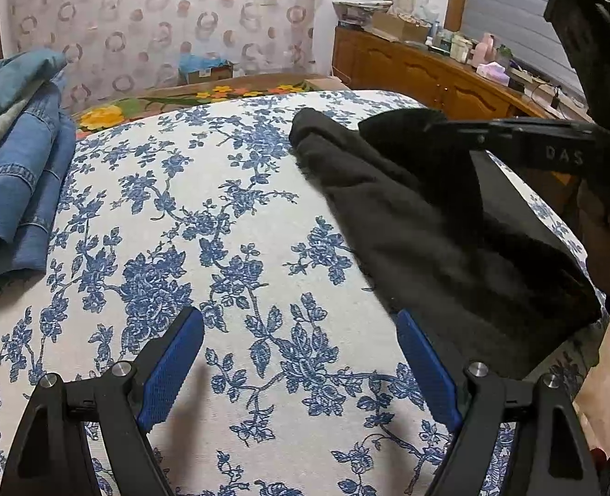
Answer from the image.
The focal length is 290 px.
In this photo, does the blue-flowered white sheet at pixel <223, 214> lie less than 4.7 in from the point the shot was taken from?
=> No
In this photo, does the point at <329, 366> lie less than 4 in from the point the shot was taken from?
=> No
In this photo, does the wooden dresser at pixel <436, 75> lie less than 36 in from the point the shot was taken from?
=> No
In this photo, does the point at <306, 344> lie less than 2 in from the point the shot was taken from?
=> No
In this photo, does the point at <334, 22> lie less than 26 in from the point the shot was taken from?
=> No
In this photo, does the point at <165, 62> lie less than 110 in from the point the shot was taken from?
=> Yes
